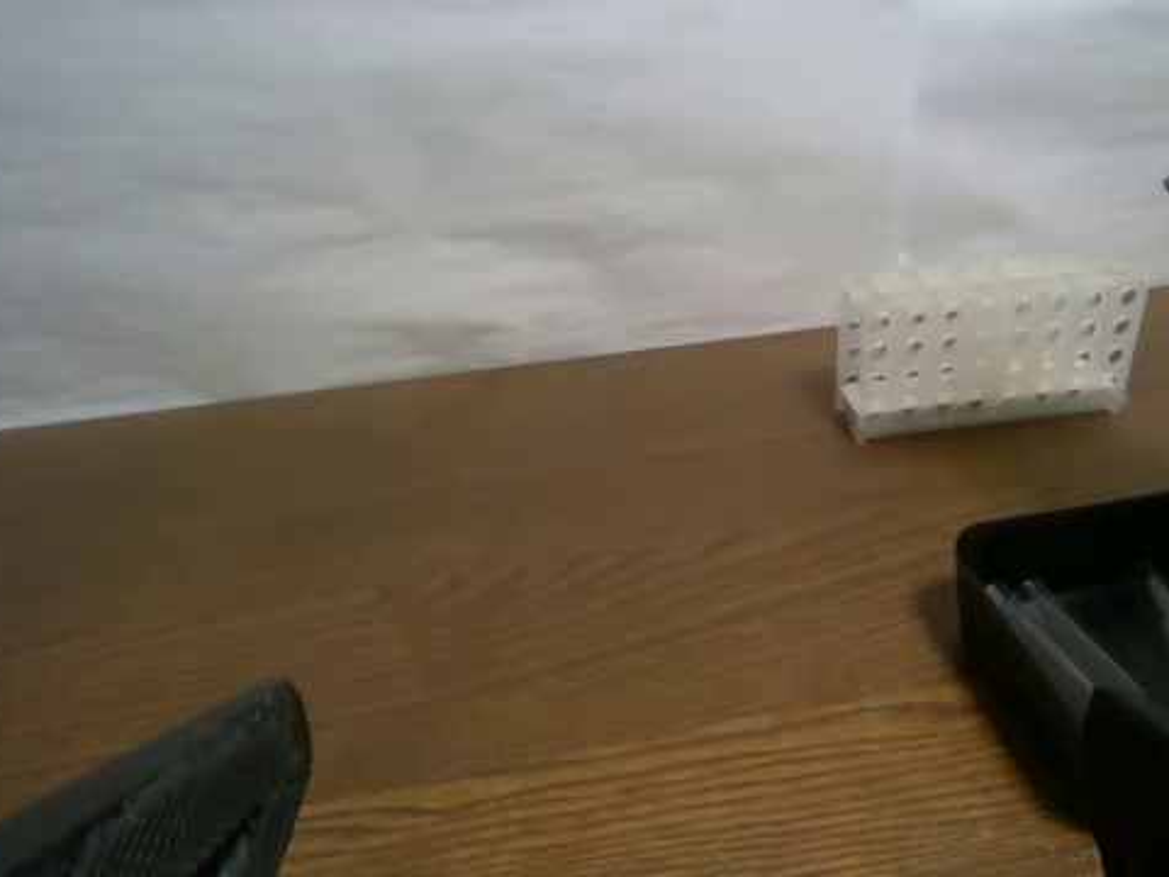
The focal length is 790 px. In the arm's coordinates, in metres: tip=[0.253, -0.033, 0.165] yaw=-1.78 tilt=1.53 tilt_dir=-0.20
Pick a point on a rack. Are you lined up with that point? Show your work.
Rack: at (992, 349)
Where the gripper would land if lowered vertically: below the image
Offset right in the image ~ 0.165 m
Offset up in the image ~ 0.386 m
Image right, in the arm's axes = (cos(yaw), sin(yaw)) = (cos(-1.78), sin(-1.78)) = (-0.208, -0.978)
Image up, in the arm's axes = (-sin(yaw), cos(yaw)) = (0.978, -0.208)
Move = offset right * image right + offset up * image up = 0.165 * (-0.208, -0.978) + 0.386 * (0.978, -0.208) = (0.343, -0.242) m
New position = tip + move = (0.253, -0.033) + (0.343, -0.242) = (0.596, -0.275) m
Distance to move = sqrt(0.343**2 + (-0.242)**2) = 0.420 m
Lined up (within 0.02 m)? 0.420 >= 0.02, so no
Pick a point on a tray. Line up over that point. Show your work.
Tray: at (1024, 585)
Where the gripper would land if lowered vertically: below the image
Offset right in the image ~ 0.132 m
Offset up in the image ~ 0.212 m
Image right, in the arm's axes = (cos(yaw), sin(yaw)) = (cos(-1.78), sin(-1.78)) = (-0.208, -0.978)
Image up, in the arm's axes = (-sin(yaw), cos(yaw)) = (0.978, -0.208)
Move = offset right * image right + offset up * image up = 0.132 * (-0.208, -0.978) + 0.212 * (0.978, -0.208) = (0.180, -0.173) m
New position = tip + move = (0.253, -0.033) + (0.180, -0.173) = (0.433, -0.206) m
Distance to move = sqrt(0.180**2 + (-0.173)**2) = 0.250 m
Lined up before the move (within 0.02 m)? 0.250 >= 0.02, so no
